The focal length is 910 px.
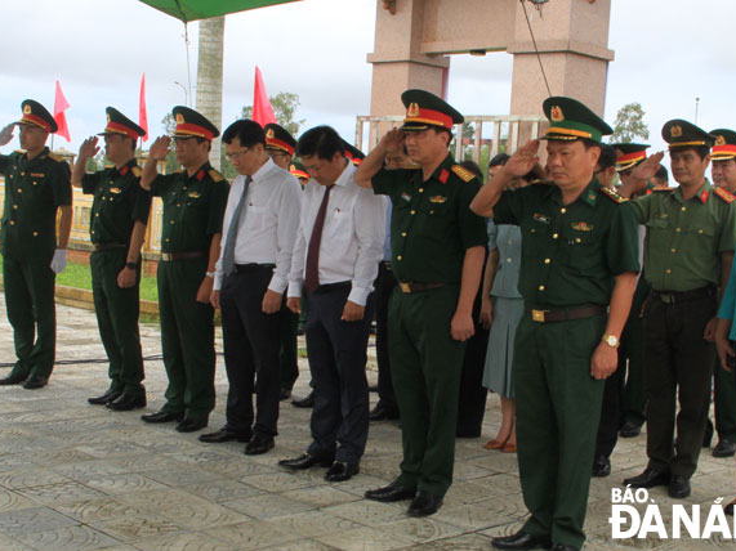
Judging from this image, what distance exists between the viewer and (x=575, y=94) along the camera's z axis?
7.65m

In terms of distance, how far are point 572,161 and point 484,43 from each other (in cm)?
496

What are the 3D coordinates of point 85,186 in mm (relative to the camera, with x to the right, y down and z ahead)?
(-2036, -646, 6567)

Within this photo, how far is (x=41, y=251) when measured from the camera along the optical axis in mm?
6754

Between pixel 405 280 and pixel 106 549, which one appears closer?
pixel 106 549

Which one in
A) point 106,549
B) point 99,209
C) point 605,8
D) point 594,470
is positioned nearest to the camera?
point 106,549

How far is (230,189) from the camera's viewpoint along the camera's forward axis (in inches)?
219

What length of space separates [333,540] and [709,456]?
2.99m

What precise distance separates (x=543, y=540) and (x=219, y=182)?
9.78 ft

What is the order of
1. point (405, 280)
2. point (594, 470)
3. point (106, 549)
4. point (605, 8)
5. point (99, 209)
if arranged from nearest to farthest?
point (106, 549), point (405, 280), point (594, 470), point (99, 209), point (605, 8)

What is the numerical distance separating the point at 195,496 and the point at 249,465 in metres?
0.65

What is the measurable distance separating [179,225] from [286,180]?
0.78 meters

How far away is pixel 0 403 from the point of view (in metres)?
6.23

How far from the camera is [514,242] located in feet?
17.5

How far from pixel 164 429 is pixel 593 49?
4728 mm

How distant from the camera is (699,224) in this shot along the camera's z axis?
4.76 metres

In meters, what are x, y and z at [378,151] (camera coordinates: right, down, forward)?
(0.05, -0.59, 4.34)

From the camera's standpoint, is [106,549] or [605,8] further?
[605,8]

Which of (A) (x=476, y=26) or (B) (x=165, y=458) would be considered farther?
(A) (x=476, y=26)

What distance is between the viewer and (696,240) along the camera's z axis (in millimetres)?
4764

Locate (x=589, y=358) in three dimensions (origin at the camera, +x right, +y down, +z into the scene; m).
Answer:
(0.90, 0.34, 3.70)

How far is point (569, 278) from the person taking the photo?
3.68m

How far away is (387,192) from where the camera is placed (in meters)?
4.47
